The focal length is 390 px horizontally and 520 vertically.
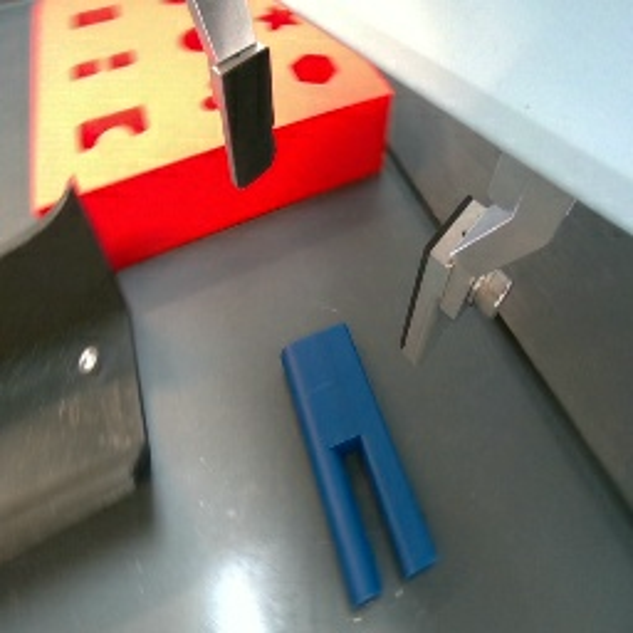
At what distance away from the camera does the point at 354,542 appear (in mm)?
164

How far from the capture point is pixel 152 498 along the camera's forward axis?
0.612 ft

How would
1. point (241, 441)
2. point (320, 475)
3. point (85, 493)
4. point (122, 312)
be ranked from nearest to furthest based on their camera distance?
point (85, 493) → point (320, 475) → point (241, 441) → point (122, 312)

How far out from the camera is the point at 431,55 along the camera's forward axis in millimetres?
74

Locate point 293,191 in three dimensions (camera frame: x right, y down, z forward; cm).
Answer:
(-1.2, -6.8, 27.9)

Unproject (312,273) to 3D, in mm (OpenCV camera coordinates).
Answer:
(2, -21, 253)

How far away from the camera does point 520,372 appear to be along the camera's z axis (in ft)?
0.717

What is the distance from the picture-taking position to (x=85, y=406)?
20.2cm

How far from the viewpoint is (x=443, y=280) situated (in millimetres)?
112

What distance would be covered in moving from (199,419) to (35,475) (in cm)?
7.8

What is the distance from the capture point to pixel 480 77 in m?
0.068

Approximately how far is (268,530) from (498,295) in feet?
0.422

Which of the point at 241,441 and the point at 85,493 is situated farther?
the point at 241,441

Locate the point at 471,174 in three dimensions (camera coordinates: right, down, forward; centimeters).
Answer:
(10.6, -7.0, 25.2)

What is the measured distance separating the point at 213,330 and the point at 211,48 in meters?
0.133

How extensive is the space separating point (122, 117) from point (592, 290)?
0.955 ft

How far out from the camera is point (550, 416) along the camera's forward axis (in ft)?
0.675

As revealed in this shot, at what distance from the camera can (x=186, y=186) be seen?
241mm

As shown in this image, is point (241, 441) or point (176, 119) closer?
point (241, 441)

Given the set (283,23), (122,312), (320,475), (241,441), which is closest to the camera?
(320,475)

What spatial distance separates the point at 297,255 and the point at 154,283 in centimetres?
9.5

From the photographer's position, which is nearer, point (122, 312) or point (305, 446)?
point (305, 446)

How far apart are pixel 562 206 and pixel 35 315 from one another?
0.784 ft
